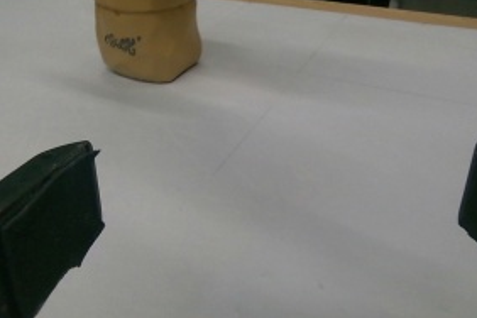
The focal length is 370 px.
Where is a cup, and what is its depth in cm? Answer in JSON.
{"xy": [146, 21], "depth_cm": 26.0}
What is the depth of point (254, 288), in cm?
15.0
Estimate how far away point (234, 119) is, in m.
0.247
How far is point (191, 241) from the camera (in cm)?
17.0
